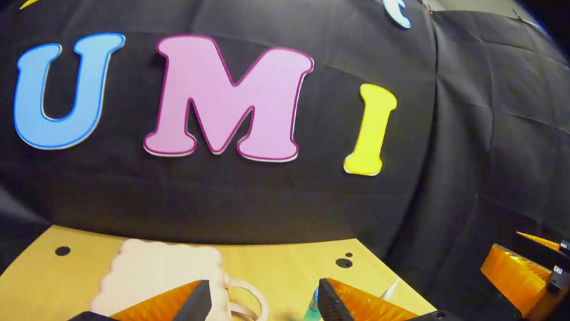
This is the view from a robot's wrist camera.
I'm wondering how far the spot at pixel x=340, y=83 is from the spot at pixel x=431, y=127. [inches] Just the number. 18
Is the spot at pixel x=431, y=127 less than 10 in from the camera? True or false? False
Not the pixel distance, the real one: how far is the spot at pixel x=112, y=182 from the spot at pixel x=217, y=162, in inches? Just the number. 11
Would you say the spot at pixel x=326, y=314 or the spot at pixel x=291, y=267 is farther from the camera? spot at pixel x=291, y=267
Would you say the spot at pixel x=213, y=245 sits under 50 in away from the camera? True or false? True
